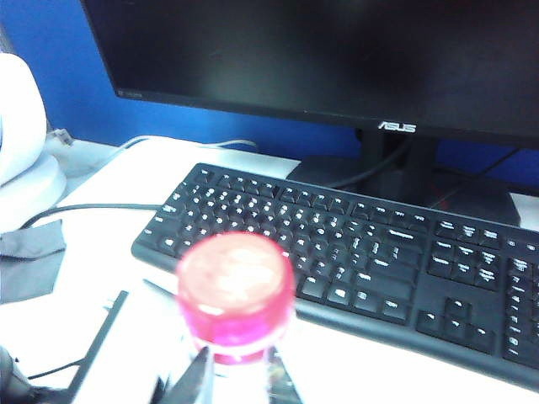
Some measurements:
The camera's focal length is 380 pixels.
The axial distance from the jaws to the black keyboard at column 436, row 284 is 19.1 cm.
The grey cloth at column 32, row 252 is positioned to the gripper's left.
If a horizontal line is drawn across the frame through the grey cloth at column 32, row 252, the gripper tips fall below it.
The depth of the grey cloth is 42.1 cm.
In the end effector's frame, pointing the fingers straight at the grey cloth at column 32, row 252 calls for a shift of 26.1 cm to the left and 18.6 cm down.
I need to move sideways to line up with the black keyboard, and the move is 14.8 cm to the right.
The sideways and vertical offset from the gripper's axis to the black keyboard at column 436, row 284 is 14.8 cm to the right and 15.8 cm down.
